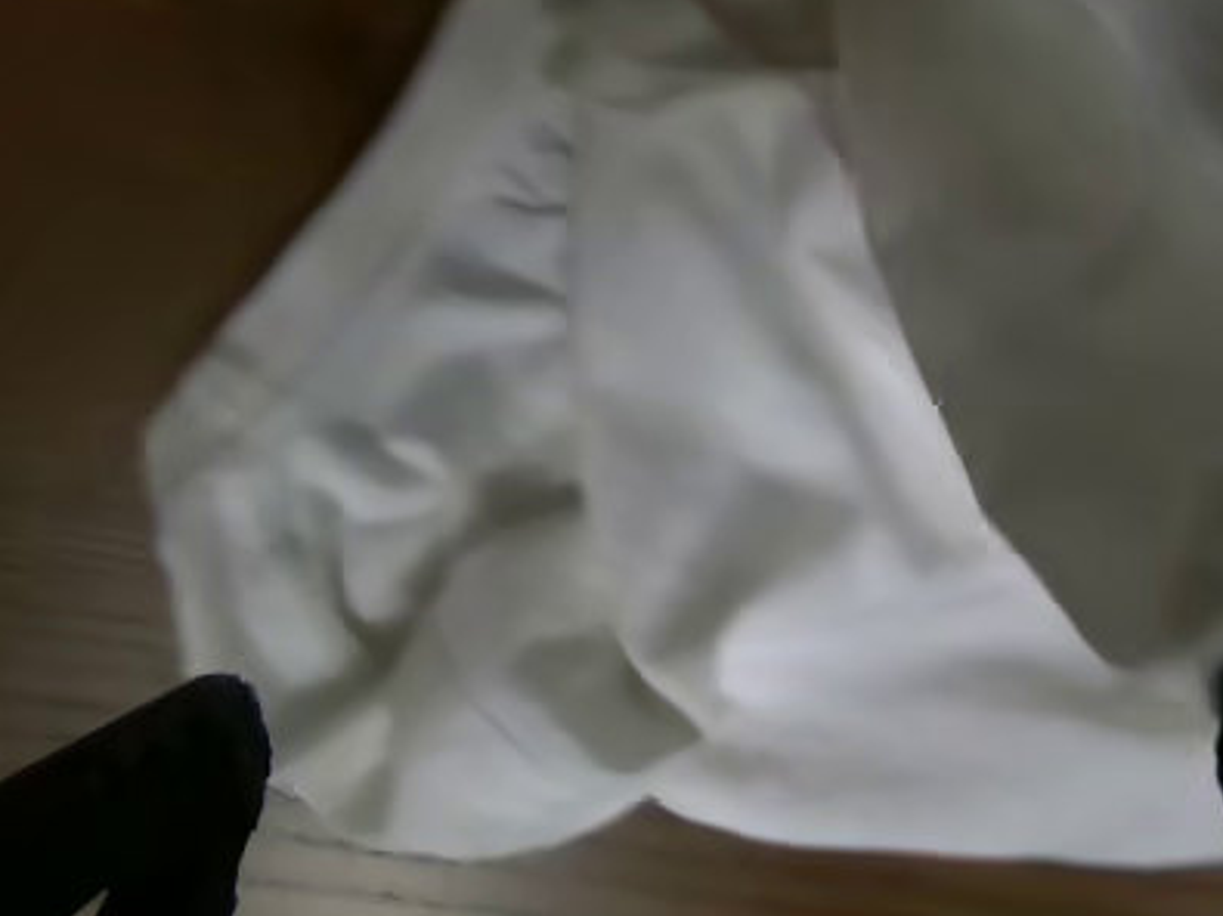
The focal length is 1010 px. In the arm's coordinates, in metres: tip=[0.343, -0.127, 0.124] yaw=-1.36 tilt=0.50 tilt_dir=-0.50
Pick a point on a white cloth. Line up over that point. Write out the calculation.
White cloth: pixel (592, 564)
Where the gripper would land: (544, 482)
Gap right in the picture ≈ 0.007 m
Gap up in the picture ≈ -0.015 m
Picture right, in the arm's axes = (cos(yaw), sin(yaw)) = (cos(-1.36), sin(-1.36)) = (0.209, -0.978)
Picture up, in the arm's axes = (-sin(yaw), cos(yaw)) = (0.978, 0.209)
Move = gap right × picture right + gap up × picture up = 0.007 × (0.209, -0.978) + (-0.015) × (0.978, 0.209) = (-0.013, -0.010) m
New position = tip + move = (0.343, -0.127) + (-0.013, -0.010) = (0.330, -0.137) m
Length of the move = √((-0.013)² + (-0.010)²) = 0.016 m
Lined up before moving (within 0.02 m)? 0.016 < 0.02, so yes
